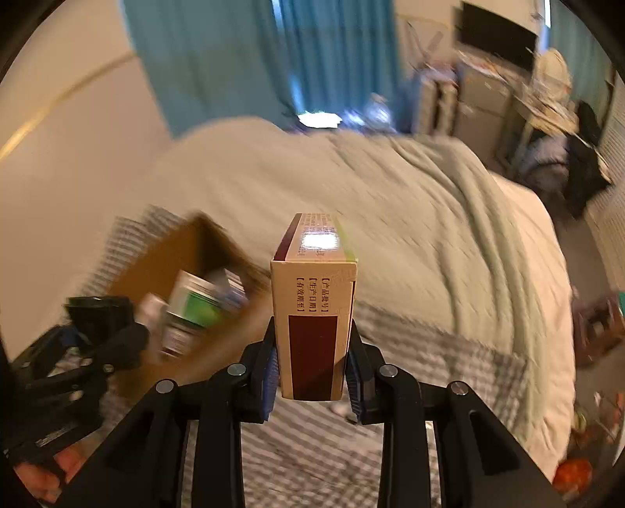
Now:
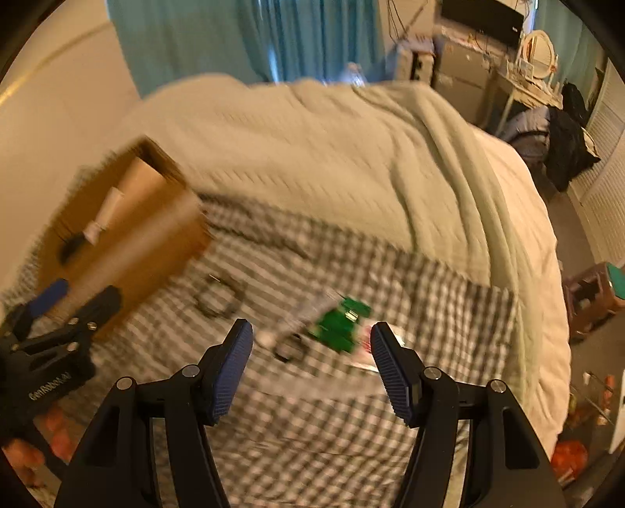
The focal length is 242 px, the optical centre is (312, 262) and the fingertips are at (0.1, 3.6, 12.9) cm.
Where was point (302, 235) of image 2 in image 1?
[368, 322]
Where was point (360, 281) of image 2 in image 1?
[412, 358]
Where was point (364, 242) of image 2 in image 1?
[417, 328]
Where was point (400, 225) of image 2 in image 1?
[445, 309]
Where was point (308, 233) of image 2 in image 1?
[373, 321]
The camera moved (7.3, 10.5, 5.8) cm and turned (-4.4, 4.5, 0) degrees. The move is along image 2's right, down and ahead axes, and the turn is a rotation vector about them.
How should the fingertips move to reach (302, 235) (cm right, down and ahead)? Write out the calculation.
Same point in image 1: (368, 322)
Lens distortion: small
Corrected for the turn = (368, 322) rotated by (4.4, -4.5, 0) degrees = (348, 302)
Parallax in y = 302 - 235 = 67 px
Pixels from centre = 302 - 262 = 40 px
Depth = (focal length * move down - pixels from centre * move ahead) / parallax = (242 * 10.5 - 40 * 5.8) / 67 = (2541 - 232) / 67 = 2309 / 67 = 34.5 cm
Right of the camera = (x - centre x) * depth / focal length = (302 - 312) * 34.5 / 242 = -1.4 cm
Down from the camera = (y - centre y) * depth / focal length = (235 - 262) * 34.5 / 242 = -3.8 cm
Offset = (right, down, depth) - fingertips = (-1.4, -3.8, 34.5) - (0.1, 3.6, 12.9) = (-1.5, -7.4, 21.6) cm
Between the fingers? no
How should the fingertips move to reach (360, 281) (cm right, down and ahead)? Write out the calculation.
Same point in image 1: (412, 358)
Lens distortion: too large to triangulate
Estimated depth ~ 32.2 cm
Right of the camera ~ 6.6 cm
Down from the camera ~ 2.7 cm
Offset = (right, down, depth) - fingertips = (6.6, 2.7, 32.2) - (0.1, 3.6, 12.9) = (6.5, -0.9, 19.3) cm
Between the fingers? no
